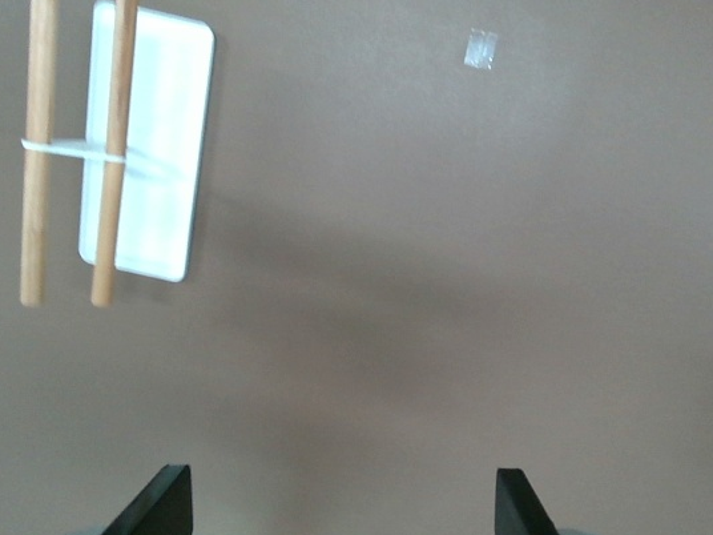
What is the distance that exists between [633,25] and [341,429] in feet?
1.550

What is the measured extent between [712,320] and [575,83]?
270 millimetres

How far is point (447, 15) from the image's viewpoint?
0.448m

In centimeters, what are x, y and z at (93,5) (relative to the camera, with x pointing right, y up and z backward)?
(-23.2, 23.1, -46.9)

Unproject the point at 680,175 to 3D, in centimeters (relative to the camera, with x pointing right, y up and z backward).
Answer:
(29.8, 8.5, -46.2)

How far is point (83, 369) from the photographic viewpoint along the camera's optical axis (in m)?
0.555

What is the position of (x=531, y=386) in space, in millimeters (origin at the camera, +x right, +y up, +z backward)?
(181, -123, -521)

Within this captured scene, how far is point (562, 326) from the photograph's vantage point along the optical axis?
1.654 ft

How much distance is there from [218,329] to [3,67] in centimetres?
31.0

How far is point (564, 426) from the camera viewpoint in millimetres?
529

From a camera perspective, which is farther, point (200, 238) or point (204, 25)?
point (200, 238)

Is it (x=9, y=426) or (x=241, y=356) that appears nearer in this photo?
(x=241, y=356)

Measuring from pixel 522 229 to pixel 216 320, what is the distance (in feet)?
1.039

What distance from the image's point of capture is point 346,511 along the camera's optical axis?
57.3cm

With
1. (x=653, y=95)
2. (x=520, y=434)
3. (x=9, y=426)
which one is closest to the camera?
(x=653, y=95)

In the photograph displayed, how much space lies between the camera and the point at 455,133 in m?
0.470

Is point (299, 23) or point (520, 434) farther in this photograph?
point (520, 434)

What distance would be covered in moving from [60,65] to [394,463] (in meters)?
0.510

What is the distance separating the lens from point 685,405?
51.4 centimetres

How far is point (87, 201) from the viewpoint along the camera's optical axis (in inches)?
20.02

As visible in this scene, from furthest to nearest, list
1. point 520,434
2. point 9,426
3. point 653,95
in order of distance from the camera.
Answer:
point 9,426 > point 520,434 > point 653,95

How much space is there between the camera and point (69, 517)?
1.977 feet

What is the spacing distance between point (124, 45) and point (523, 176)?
0.343m
